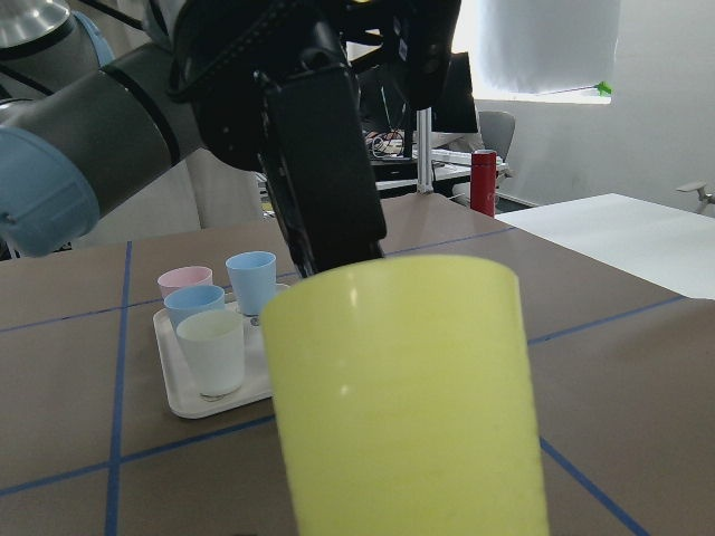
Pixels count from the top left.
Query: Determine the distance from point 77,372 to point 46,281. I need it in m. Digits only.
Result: 0.410
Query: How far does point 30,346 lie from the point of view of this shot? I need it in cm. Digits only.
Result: 76.7
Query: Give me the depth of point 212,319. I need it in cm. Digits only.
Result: 63.6
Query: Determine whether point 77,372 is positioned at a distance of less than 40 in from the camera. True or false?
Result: True.
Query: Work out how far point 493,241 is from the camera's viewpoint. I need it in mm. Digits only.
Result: 1060
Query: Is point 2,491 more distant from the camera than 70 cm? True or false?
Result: False.
